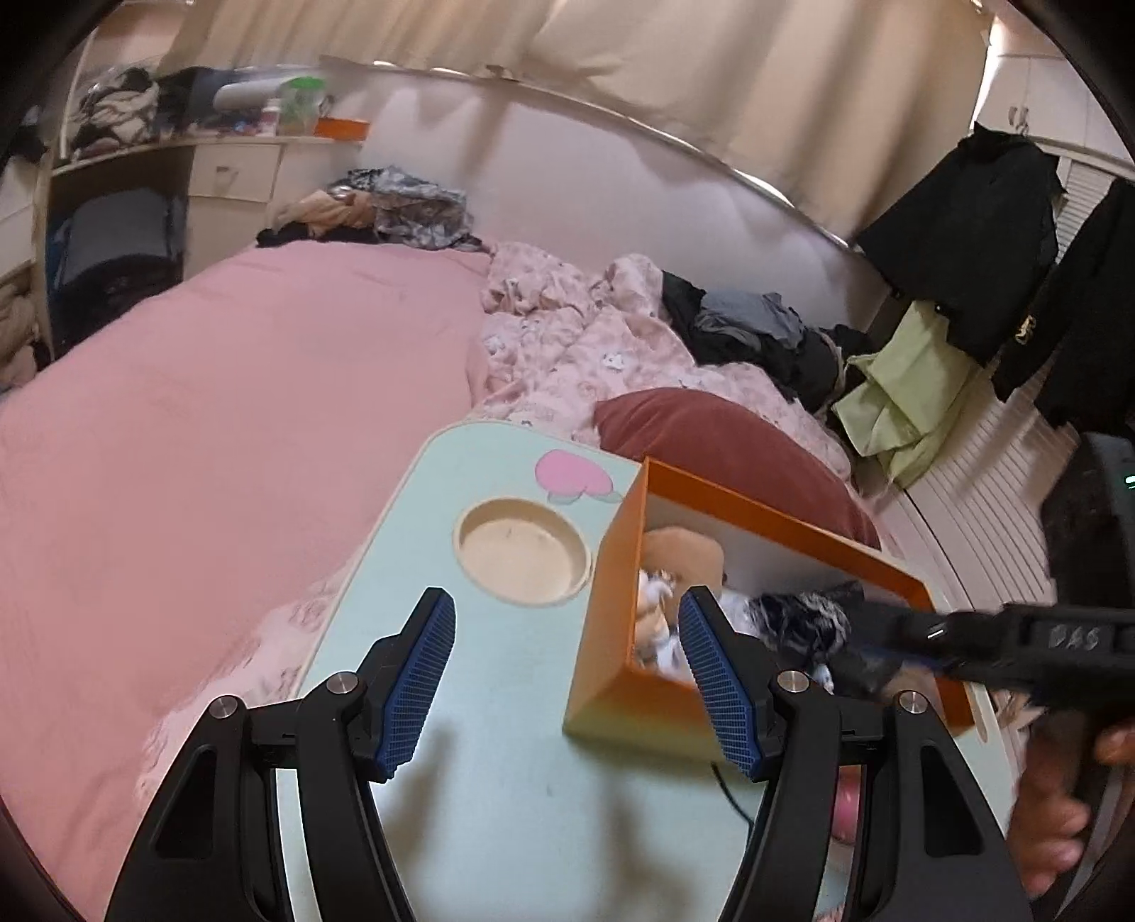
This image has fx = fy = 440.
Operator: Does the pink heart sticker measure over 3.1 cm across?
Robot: yes
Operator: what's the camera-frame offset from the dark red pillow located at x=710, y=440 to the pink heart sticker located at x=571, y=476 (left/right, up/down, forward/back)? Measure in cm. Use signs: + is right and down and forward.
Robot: (-12.7, 3.4, -7.2)
